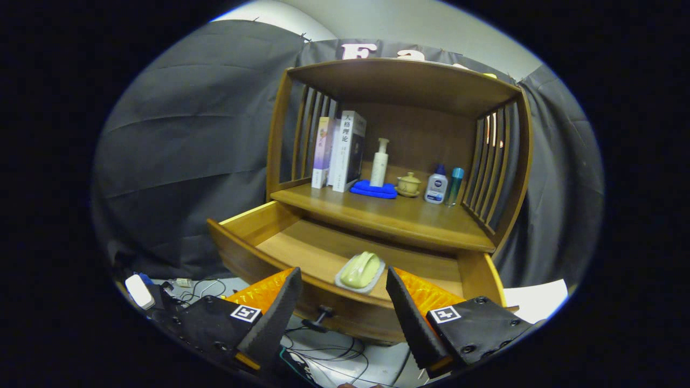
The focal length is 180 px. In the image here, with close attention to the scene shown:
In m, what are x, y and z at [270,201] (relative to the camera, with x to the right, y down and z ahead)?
(-0.196, 0.001, 0.414)

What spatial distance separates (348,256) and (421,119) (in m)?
0.571

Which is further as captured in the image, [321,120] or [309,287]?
[321,120]

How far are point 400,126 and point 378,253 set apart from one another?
498 millimetres

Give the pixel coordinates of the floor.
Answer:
(377, 366)

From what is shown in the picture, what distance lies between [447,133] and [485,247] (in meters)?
0.471

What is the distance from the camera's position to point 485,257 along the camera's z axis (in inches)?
9.78

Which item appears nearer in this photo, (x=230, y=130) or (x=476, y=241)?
(x=476, y=241)

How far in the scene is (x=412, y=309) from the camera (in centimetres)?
7.9

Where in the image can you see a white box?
(139, 291)

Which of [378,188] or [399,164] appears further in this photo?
[399,164]

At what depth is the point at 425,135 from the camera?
551 mm

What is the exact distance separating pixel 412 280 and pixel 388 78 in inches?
18.71

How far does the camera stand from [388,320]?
0.162 m

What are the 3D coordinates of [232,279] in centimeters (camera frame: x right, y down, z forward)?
(-72.8, 55.7, 81.6)

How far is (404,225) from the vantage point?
1.084 ft

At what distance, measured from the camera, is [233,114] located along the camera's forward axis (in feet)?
2.177

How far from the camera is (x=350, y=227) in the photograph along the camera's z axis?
1.679 feet

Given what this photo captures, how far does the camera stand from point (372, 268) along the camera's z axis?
31.3cm
